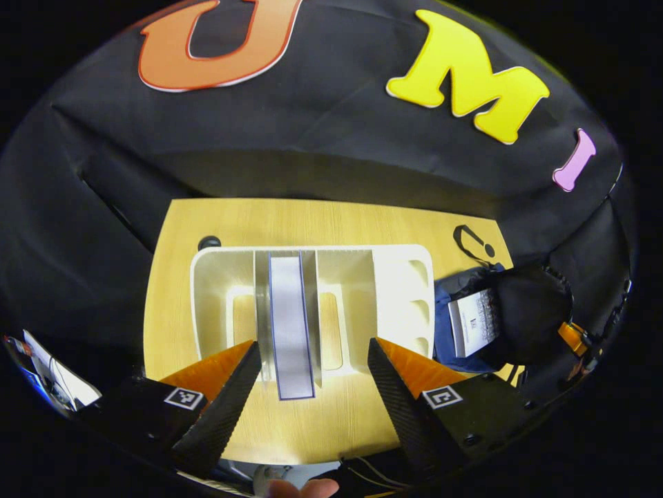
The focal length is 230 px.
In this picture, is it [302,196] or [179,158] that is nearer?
[179,158]

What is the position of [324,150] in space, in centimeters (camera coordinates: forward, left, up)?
(40.9, 1.1, 23.0)

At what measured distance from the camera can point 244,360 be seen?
0.112 meters

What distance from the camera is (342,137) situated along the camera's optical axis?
383 mm

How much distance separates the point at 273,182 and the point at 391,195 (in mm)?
305

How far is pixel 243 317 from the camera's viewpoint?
1.256 ft

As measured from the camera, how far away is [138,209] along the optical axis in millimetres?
486

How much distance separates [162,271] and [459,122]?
29.09 inches

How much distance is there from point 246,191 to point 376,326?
0.457 meters

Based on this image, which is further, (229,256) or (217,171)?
(217,171)

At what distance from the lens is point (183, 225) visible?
17.47 inches

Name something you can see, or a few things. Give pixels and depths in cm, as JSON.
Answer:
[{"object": "white bookshelf", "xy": [402, 259], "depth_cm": 30.7}]

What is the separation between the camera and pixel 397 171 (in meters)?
0.465

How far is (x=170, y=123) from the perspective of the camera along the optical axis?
11.04 inches

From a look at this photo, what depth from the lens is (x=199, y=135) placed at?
1.087 ft

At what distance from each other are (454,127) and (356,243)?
0.386 metres

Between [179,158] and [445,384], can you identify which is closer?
[445,384]

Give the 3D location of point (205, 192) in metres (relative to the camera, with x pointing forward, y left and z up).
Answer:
(0.490, 0.329, 0.170)
